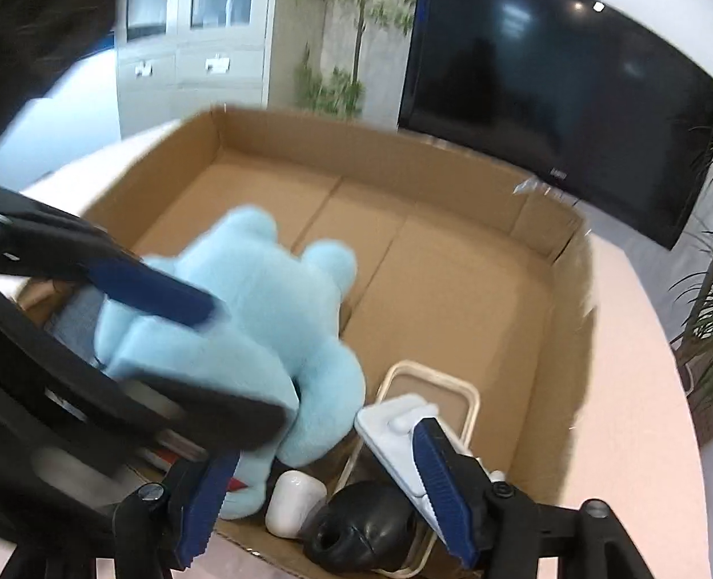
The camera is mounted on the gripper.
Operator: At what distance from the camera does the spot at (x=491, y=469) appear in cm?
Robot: 21.4 centimetres
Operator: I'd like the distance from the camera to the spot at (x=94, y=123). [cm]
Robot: 111.0 centimetres
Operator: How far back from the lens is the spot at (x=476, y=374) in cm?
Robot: 25.7 centimetres
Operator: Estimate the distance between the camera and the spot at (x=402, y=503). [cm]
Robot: 15.9 centimetres
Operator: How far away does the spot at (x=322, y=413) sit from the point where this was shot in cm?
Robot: 17.9 centimetres
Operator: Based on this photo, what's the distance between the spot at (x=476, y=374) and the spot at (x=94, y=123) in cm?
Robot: 170.5 centimetres
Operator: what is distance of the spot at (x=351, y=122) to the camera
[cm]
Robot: 33.4 centimetres
